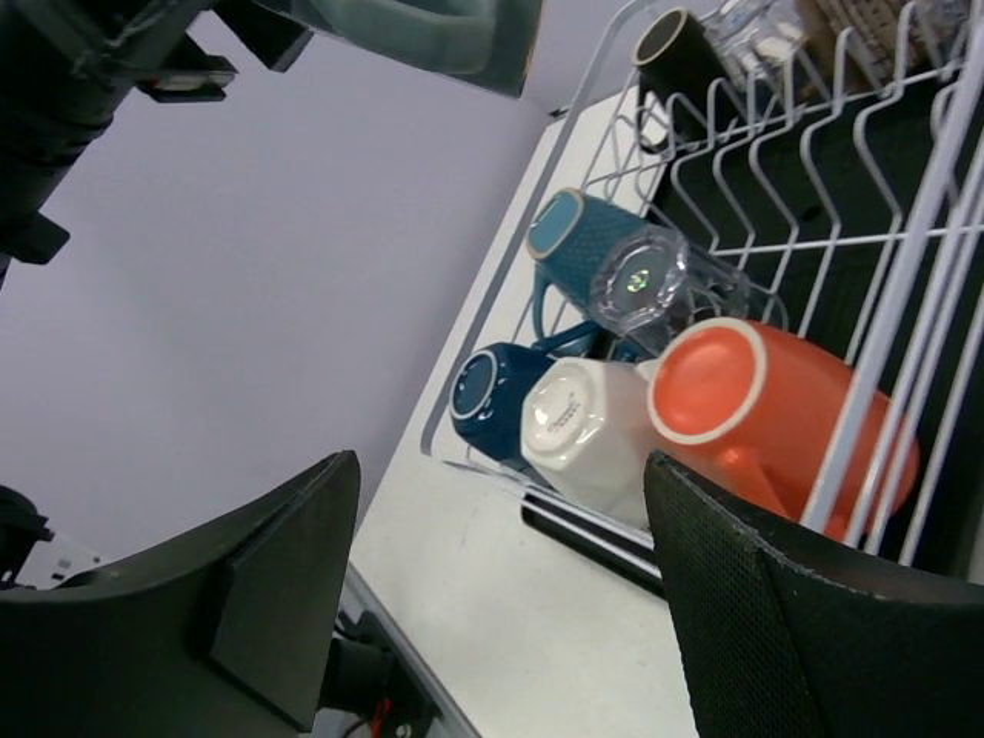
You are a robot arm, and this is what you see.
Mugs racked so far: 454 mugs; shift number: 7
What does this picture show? It shows a gripper's view of a white wire dish rack holding upside-down mugs and glasses.
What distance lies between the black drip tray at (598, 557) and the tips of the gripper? Looks like 296 mm.
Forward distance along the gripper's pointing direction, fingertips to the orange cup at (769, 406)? Looks like 53 mm.
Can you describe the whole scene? A tilted view shows a white wire dish rack over a black tray on a pale surface, with a plain wall behind it. The rack holds mugs in several colours along with clear glasses. Dark gripper fingers reach in from the bottom of the view, and dark robot-like parts show at the upper left.
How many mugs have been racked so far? So far, 454 mugs have been racked.
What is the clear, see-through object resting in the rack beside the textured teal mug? A drinking glass
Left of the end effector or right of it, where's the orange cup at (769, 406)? That's right.
